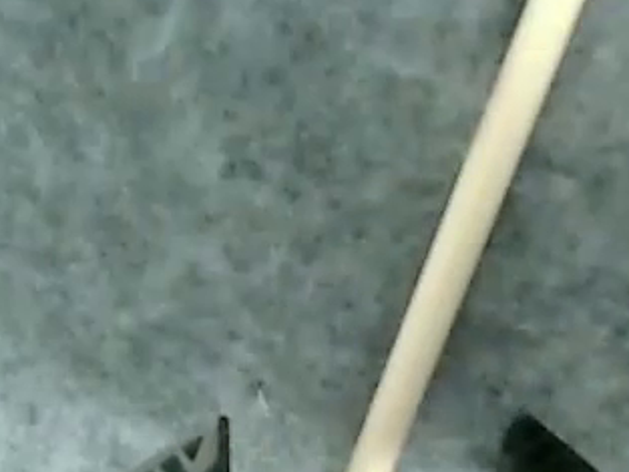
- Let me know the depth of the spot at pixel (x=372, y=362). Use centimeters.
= 12.5
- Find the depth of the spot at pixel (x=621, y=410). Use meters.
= 0.120
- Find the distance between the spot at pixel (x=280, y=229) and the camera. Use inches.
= 4.7
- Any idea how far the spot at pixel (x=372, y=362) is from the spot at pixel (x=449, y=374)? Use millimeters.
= 11
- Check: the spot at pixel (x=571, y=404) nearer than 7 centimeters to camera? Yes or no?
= No.
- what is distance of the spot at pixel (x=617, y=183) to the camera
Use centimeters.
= 11.1
